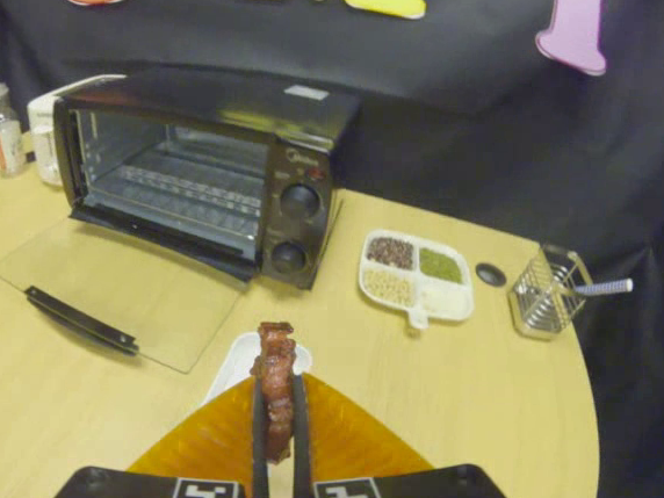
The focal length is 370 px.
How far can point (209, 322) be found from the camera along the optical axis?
14.15 inches

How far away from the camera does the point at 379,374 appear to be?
13.88 inches

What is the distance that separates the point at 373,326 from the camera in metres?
0.40

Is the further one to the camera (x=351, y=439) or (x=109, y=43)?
(x=109, y=43)

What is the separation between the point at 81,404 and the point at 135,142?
414 millimetres

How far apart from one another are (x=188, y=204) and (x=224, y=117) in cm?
17.2

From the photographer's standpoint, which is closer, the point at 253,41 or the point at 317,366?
the point at 317,366

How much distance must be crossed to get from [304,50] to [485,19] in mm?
339

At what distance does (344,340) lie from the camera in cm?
37.7

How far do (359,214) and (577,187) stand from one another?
0.51 m

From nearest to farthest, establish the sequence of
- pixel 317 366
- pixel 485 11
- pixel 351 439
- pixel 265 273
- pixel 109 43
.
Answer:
pixel 351 439, pixel 317 366, pixel 265 273, pixel 485 11, pixel 109 43

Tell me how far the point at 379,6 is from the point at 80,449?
78.8 centimetres

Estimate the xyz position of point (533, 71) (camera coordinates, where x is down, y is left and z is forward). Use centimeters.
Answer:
(-35.7, -38.3, 53.1)

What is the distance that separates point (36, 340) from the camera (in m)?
0.28

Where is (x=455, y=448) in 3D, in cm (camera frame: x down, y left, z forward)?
(21.9, -12.6, 29.4)

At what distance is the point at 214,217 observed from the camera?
0.43m

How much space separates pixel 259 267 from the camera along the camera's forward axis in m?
0.40

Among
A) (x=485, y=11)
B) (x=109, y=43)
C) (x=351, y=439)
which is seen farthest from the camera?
(x=109, y=43)

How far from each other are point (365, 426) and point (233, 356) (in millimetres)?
229

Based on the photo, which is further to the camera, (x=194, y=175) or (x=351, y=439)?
(x=194, y=175)

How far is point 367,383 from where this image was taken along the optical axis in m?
0.34

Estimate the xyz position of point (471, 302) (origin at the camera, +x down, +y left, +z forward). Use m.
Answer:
(0.077, -0.176, 0.441)

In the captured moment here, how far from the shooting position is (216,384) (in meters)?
0.29
